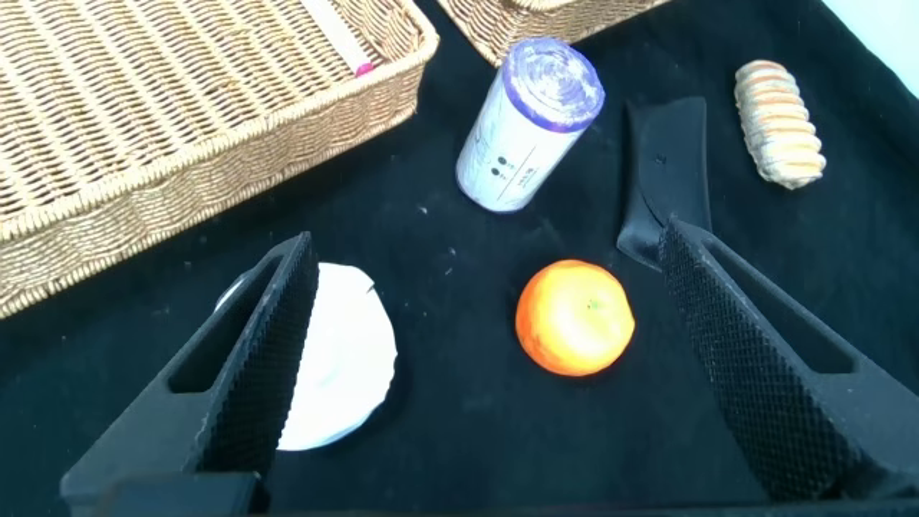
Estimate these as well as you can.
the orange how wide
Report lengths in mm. 73 mm
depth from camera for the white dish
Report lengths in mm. 255 mm
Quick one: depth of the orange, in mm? 283 mm
